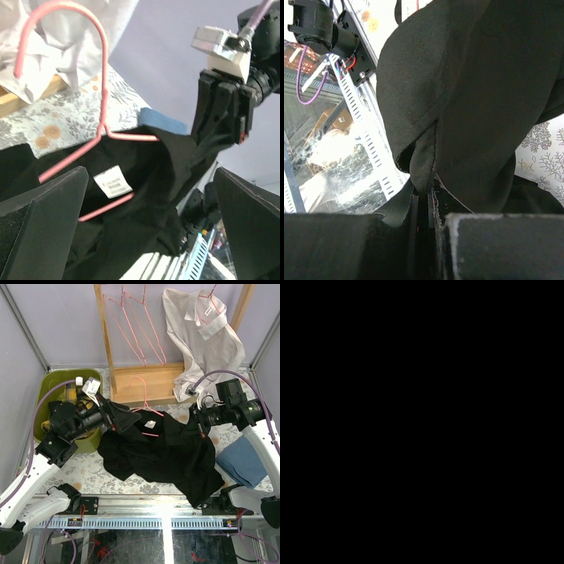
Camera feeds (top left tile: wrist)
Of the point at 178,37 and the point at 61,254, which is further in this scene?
the point at 178,37

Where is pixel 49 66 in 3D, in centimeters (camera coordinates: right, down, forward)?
(-21.1, -17.4, 54.8)

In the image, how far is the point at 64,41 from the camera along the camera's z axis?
596 mm

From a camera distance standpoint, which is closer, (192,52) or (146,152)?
(146,152)

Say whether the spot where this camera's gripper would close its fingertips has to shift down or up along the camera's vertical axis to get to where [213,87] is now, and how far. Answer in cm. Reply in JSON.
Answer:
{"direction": "up", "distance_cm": 8.7}

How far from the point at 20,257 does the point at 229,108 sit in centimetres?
26.4

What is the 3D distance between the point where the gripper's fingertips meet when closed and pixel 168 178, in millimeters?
128

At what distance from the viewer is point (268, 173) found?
2.629ft

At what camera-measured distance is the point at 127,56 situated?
86.8 centimetres

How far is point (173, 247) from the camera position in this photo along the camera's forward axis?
0.533 metres

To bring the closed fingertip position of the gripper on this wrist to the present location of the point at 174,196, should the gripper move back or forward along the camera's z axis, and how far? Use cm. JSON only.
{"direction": "forward", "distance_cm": 14.2}

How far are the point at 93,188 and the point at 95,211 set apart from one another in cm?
3.5

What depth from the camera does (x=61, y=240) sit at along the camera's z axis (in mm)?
110

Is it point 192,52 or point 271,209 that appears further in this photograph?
point 192,52

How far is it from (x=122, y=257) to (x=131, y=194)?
222 millimetres

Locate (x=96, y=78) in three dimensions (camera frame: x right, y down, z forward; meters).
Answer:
(-0.140, -0.203, 0.760)

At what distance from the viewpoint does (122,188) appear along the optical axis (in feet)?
0.857

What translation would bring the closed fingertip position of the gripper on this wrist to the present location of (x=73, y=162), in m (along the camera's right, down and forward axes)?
(-0.076, 0.003, 0.094)

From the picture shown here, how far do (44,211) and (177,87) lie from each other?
78.2 centimetres

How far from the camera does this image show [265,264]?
78mm

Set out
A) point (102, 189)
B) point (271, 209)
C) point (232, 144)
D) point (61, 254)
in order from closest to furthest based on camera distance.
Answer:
point (271, 209) < point (61, 254) < point (102, 189) < point (232, 144)

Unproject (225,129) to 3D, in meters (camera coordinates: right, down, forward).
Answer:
(0.117, -0.015, 0.304)

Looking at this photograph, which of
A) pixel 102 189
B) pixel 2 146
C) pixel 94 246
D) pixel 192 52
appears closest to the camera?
pixel 102 189

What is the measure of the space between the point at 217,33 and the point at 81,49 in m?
0.411

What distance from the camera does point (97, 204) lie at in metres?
0.273

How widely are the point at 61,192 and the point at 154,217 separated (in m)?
0.389

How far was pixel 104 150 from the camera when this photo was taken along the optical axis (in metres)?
0.250
